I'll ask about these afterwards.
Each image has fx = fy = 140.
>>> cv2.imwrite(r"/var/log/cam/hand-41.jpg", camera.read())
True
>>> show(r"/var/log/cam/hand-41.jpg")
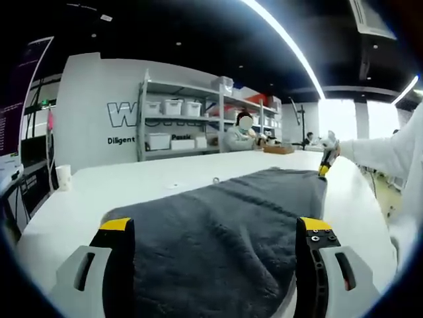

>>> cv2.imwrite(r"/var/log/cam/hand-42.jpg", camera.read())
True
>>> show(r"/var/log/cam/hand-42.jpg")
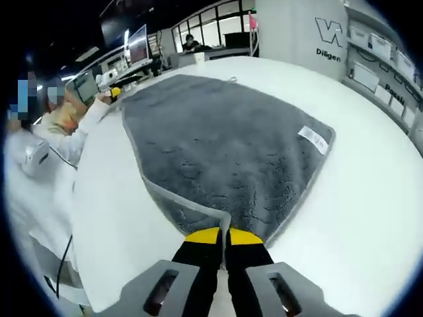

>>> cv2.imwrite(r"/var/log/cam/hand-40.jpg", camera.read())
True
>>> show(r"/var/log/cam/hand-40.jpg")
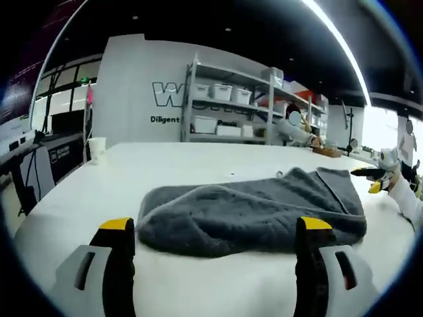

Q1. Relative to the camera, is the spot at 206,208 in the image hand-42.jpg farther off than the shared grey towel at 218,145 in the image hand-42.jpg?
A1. no

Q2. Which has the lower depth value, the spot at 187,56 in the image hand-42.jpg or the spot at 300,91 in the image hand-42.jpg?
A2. the spot at 300,91 in the image hand-42.jpg

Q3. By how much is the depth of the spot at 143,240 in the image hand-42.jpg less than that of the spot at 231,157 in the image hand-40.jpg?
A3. 47 centimetres

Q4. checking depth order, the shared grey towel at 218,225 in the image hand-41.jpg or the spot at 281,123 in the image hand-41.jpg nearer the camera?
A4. the shared grey towel at 218,225 in the image hand-41.jpg

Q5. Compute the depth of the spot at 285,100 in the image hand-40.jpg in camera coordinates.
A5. 322 centimetres

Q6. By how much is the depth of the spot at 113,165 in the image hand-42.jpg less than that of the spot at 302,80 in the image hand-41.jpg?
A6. 302 centimetres

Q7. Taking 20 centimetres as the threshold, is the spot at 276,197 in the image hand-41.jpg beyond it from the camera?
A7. yes

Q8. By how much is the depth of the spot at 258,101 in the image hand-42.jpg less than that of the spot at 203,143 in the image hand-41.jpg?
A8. 254 centimetres

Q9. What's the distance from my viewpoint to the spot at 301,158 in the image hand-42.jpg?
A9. 16 centimetres

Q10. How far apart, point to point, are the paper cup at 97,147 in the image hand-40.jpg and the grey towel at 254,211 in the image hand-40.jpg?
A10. 47 centimetres

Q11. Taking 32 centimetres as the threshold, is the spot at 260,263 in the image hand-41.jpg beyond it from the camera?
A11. no

